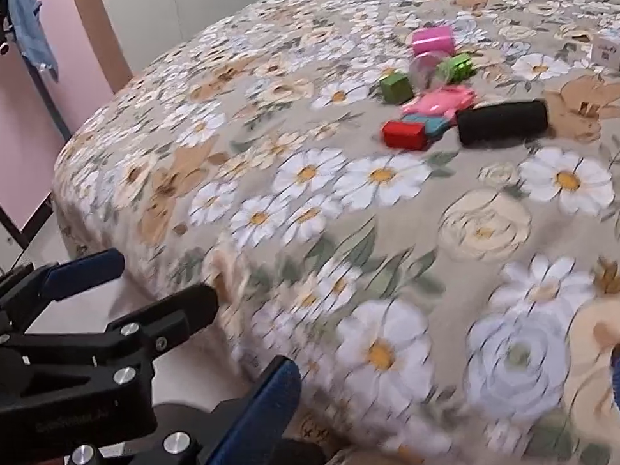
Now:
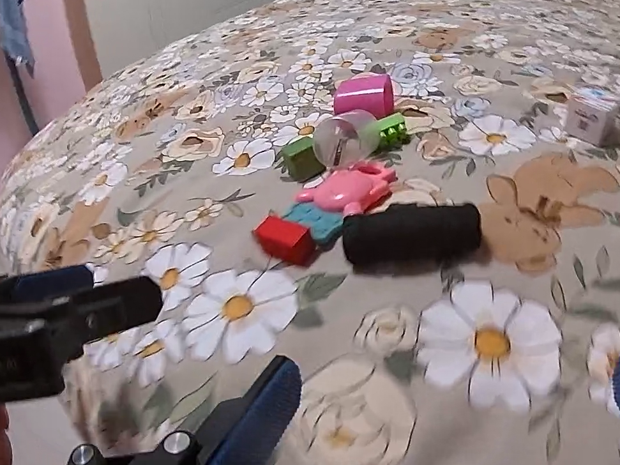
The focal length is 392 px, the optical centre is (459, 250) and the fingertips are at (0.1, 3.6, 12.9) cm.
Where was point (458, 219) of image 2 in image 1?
[533, 110]
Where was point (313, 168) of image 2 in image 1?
[406, 94]
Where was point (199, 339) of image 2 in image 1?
[354, 199]
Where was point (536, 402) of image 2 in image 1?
[603, 210]
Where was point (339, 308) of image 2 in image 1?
[461, 166]
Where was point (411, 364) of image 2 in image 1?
[518, 192]
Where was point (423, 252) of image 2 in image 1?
[511, 132]
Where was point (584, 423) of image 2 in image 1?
out of view
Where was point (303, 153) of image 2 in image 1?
[400, 82]
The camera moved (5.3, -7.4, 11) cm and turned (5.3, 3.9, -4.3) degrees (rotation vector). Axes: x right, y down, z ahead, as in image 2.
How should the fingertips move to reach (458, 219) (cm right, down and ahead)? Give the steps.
Same point in image 1: (533, 110)
Lens distortion: too large to triangulate
Depth by eye: about 24.0 cm
Right of the camera = (x - centre x) * depth / focal length = (458 - 459) * 24.0 / 392 = -0.1 cm
Down from the camera = (y - centre y) * depth / focal length = (219 - 250) * 24.0 / 392 = -1.9 cm
Offset = (right, down, depth) - fingertips = (-0.1, -1.9, 24.0) - (0.1, 3.6, 12.9) = (-0.2, -5.5, 11.1) cm
Between the fingers? no
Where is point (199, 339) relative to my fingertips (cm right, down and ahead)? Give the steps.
Same point in image 1: (354, 199)
Lens distortion: too large to triangulate
Depth by eye: about 19.5 cm
Right of the camera: about -15.8 cm
Down from the camera: about 5.4 cm
Offset = (right, down, depth) - fingertips = (-15.8, 5.4, 19.5) - (0.1, 3.6, 12.9) = (-15.9, 1.8, 6.6) cm
Between the fingers? no
